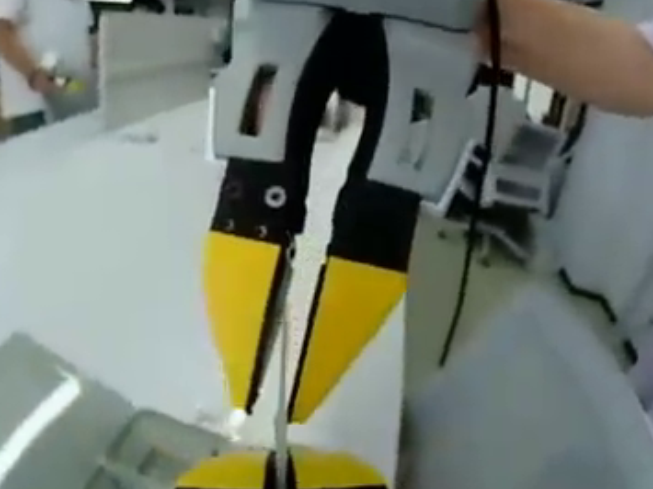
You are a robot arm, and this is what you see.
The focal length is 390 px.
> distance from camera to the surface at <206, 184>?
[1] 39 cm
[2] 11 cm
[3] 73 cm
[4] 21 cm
3
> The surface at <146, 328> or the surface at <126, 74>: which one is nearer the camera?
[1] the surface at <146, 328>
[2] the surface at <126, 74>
1
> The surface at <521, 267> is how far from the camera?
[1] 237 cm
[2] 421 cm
1
